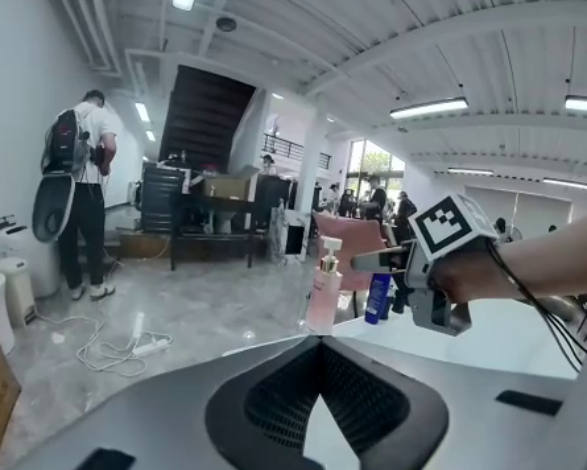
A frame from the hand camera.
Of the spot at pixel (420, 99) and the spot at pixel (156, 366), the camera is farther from the spot at pixel (420, 99).
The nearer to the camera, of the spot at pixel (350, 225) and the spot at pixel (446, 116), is the spot at pixel (350, 225).
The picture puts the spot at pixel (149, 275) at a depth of 6 feet.
